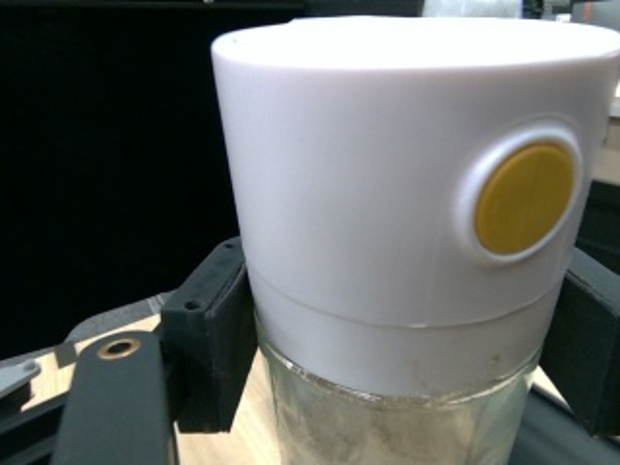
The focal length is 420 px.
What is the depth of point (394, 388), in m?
0.068
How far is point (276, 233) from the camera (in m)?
0.063
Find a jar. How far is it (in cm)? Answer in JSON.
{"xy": [369, 175], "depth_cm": 5.2}
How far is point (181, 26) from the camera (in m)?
1.253
